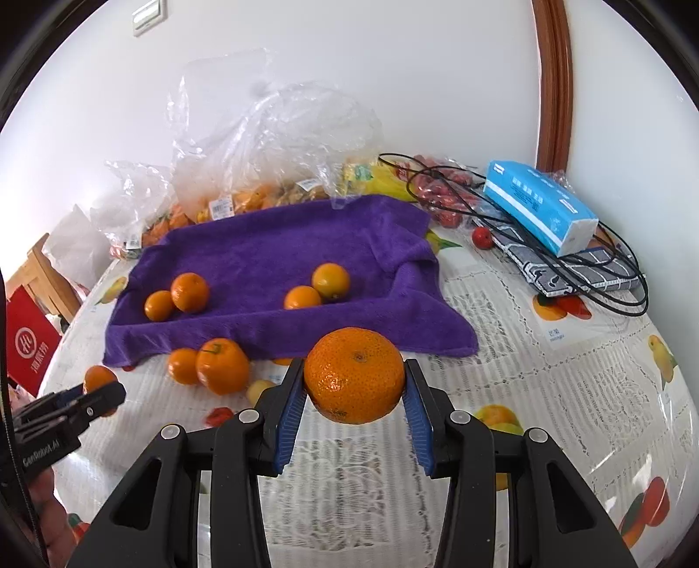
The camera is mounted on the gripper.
How far does the camera sit from the surface at (474, 320)?
Answer:
22 cm.
How far back from the lens is the surface at (353, 447)?
Answer:
15 cm.
Please report the distance between the lens and the surface at (307, 116).
Answer:
28 cm.
Judging from the image, how far is the surface at (343, 264) from the surface at (179, 404)?
Answer:
21 cm.
closer one? the surface at (354, 464) / the surface at (179, 404)
Answer:
The surface at (354, 464).
Checking: how far is the surface at (506, 204) from my camera right now?
Answer:
31 cm.
How far back from the lens is the surface at (343, 264)?
Answer:
29 cm.
What distance separates the surface at (307, 116) from the surface at (506, 204)?
Answer:
28 cm.
